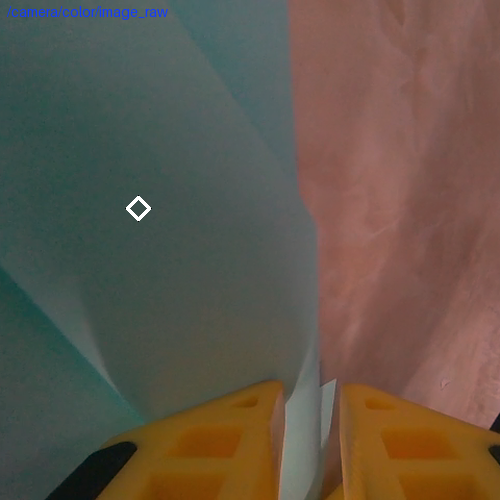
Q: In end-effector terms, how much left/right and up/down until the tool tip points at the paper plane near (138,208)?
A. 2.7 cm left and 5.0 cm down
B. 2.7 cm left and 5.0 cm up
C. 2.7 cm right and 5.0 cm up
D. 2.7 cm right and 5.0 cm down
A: B. 2.7 cm left and 5.0 cm up
